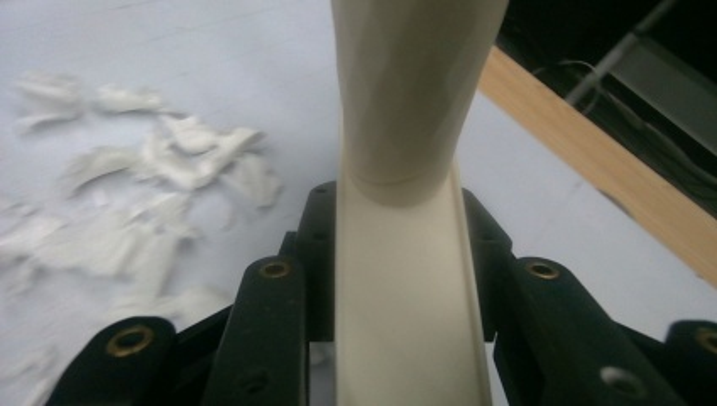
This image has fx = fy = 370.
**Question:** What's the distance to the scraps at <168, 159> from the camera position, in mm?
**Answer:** The camera is 157 millimeters from the scraps at <168, 159>.

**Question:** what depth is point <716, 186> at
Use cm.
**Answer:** About 125 centimeters from the camera.

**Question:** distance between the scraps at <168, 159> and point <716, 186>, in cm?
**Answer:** 171 centimeters

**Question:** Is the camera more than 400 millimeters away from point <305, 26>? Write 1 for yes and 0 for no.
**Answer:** 0

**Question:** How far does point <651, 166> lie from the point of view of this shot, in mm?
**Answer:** The camera is 1348 millimeters from point <651, 166>.

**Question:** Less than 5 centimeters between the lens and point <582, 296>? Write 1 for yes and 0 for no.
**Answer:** 0

